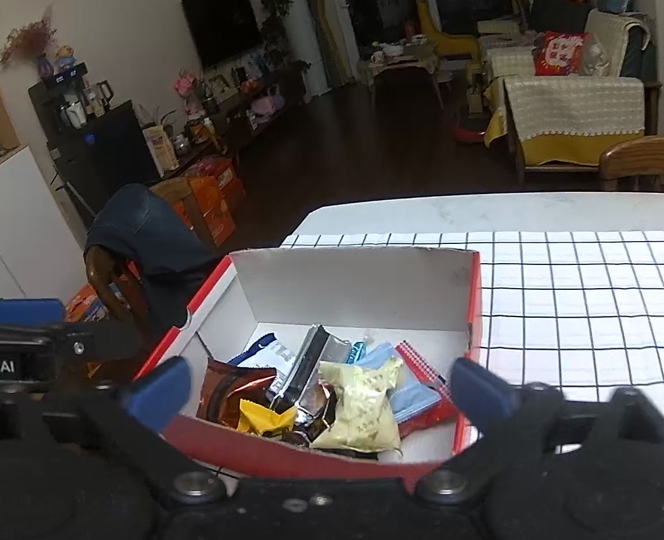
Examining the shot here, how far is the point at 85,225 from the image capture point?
2073mm

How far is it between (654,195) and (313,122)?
3466mm

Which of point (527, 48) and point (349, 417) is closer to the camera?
point (349, 417)

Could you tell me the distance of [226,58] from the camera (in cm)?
345.1

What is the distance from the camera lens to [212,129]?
2.870 m

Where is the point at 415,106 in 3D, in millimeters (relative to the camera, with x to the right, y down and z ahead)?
(728, -1400, 3395)

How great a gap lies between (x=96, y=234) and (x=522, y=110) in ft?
5.878

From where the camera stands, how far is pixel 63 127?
1.867 meters

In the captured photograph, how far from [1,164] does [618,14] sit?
3016 millimetres

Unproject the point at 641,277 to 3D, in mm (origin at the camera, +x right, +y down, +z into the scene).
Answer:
(375, 10, 410)

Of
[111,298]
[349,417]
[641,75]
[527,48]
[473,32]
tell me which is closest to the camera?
[349,417]

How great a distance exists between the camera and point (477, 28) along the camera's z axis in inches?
154.23

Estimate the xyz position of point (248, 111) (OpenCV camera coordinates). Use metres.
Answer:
(-0.727, -1.391, 3.471)

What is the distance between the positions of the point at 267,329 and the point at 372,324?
0.434ft

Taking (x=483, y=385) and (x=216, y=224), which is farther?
(x=216, y=224)

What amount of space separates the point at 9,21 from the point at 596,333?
8.824ft

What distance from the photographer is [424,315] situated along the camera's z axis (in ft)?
1.405

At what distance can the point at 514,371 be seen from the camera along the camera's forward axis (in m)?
0.372

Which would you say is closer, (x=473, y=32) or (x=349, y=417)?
(x=349, y=417)

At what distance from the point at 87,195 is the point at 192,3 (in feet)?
6.936

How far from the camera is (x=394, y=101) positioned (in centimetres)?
367.1

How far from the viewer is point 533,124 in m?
1.741

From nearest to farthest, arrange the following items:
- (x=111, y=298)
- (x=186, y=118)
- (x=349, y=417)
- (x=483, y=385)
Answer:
1. (x=483, y=385)
2. (x=349, y=417)
3. (x=111, y=298)
4. (x=186, y=118)
